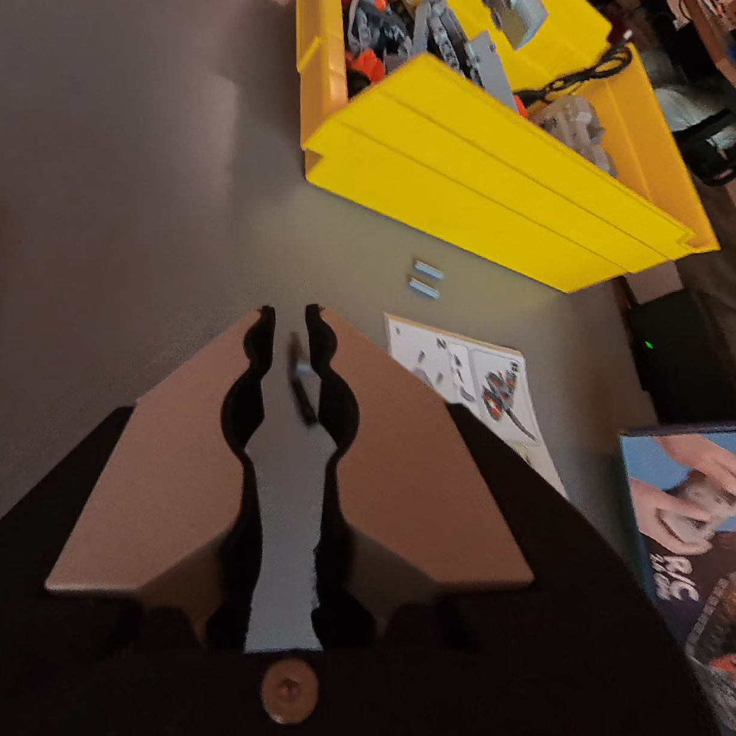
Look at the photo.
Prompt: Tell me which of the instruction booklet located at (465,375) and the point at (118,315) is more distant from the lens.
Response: instruction booklet located at (465,375)

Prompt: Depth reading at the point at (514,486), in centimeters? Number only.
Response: 8.3

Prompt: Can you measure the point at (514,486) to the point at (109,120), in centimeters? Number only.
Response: 23.9

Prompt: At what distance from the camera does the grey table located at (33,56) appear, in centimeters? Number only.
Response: 19.8

